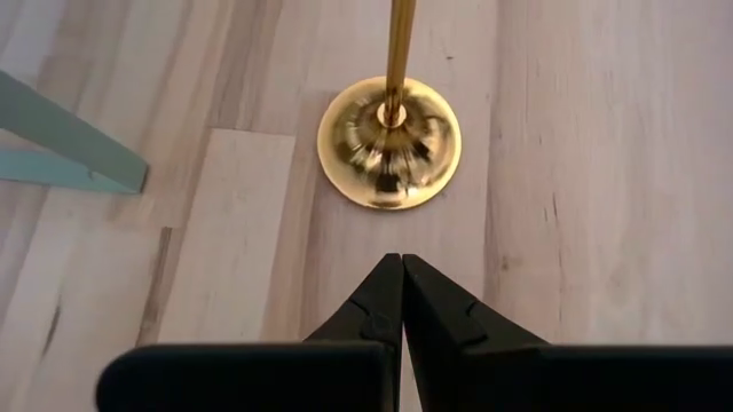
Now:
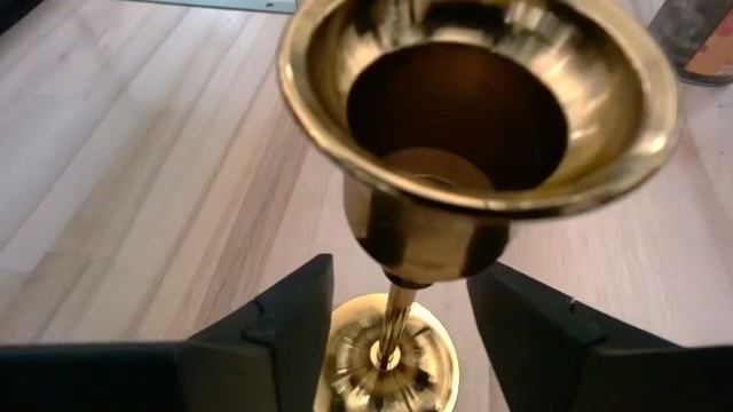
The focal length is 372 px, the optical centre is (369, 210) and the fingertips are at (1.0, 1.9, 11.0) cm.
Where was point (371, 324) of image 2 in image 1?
[371, 100]
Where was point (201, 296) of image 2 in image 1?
[210, 89]
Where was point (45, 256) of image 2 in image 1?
[45, 60]
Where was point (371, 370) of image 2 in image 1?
[381, 130]
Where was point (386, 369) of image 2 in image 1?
[393, 125]
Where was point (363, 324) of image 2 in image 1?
[361, 103]
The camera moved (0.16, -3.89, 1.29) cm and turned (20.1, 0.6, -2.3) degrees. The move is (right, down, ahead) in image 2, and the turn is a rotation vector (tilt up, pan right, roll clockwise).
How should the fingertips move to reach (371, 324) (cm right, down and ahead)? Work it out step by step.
Match in image 1: (371, 100)
Lens distortion: small
Corrected for the turn = (371, 100) rotated by (-20.1, -0.6, 2.3) degrees = (369, 234)
Shift in y = 234 - 324 = -90 px
Pixels from centre = 234 - 210 = 24 px
Depth = (focal length × move down - pixels from centre × move ahead) / shift = (372 × (-3.89) - 24 × 1.29) / (-90) = (-1447.08 - 30.96) / (-90) = -1478.04 / (-90) = 16.4 cm
Right of the camera = (x - centre x) × depth / focal length = (371 - 369) × 16.4 / 372 = 0.1 cm
Down from the camera = (y - centre y) × depth / focal length = (324 - 210) × 16.4 / 372 = 5.0 cm
Offset = (right, down, depth) - fingertips = (0.1, 5.0, 16.4) - (1.0, 1.9, 11.0) = (-0.9, 3.1, 5.4) cm
Between the fingers? no
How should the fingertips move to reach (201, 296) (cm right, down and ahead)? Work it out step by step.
Match in image 1: (210, 89)
Lens distortion: small
Corrected for the turn = (210, 89) rotated by (-20.1, -0.6, 2.3) degrees = (216, 217)
Shift in y = 217 - 296 = -79 px
Pixels from centre = 217 - 210 = 7 px
Depth = (focal length × move down - pixels from centre × move ahead) / shift = (372 × (-3.89) - 7 × 1.29) / (-79) = (-1447.08 - 9.03) / (-79) = -1456.11 / (-79) = 18.4 cm
Right of the camera ≈ -8.5 cm
Down from the camera ≈ 4.4 cm
Offset = (right, down, depth) - fingertips = (-8.5, 4.4, 18.4) - (1.0, 1.9, 11.0) = (-9.5, 2.5, 7.4) cm
Between the fingers? no
